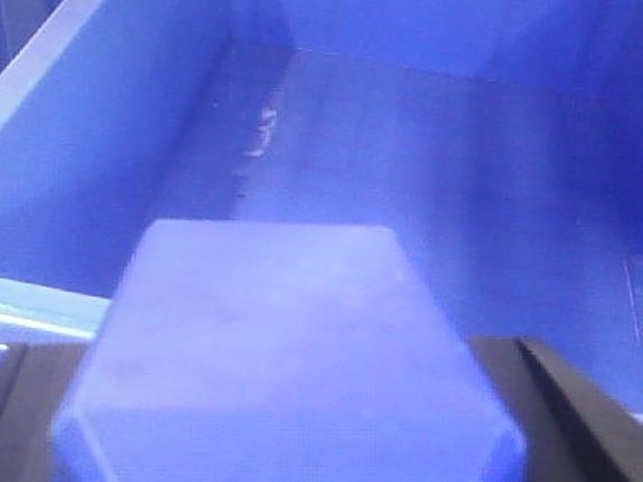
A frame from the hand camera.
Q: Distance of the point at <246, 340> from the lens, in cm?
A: around 8.5 centimetres
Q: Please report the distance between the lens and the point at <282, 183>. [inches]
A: around 21.7 inches
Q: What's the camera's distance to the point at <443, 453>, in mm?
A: around 69 millimetres
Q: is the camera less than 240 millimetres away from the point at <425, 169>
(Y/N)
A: N
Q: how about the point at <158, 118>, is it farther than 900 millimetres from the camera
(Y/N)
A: N
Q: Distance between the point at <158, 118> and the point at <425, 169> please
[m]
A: around 0.189 metres
